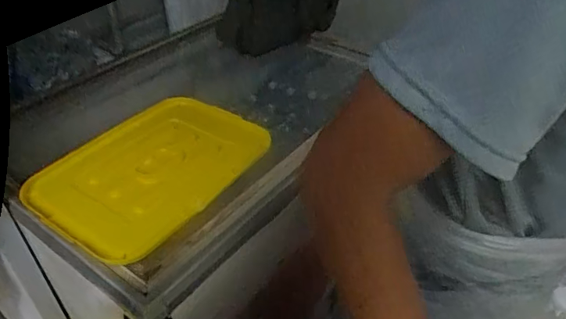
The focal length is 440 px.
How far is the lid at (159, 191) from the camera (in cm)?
80.8
